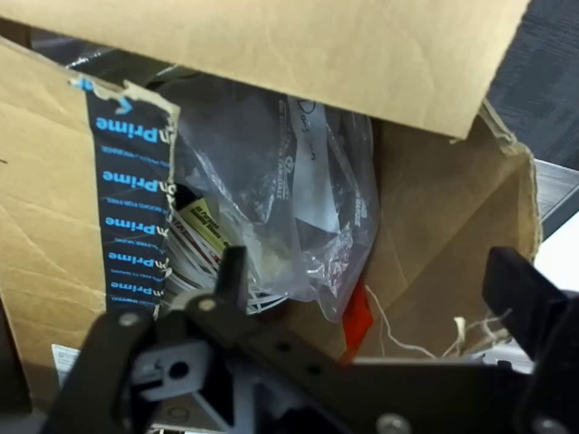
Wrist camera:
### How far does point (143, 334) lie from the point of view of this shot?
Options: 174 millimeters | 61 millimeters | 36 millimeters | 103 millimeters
103 millimeters

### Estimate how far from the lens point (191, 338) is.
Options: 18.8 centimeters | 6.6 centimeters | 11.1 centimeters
11.1 centimeters

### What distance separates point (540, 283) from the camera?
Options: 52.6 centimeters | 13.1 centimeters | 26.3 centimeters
13.1 centimeters

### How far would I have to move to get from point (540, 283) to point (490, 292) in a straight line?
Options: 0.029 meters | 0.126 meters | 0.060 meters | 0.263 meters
0.029 meters

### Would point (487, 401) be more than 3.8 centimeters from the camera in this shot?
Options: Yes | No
Yes

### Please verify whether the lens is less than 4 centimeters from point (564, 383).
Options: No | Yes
No

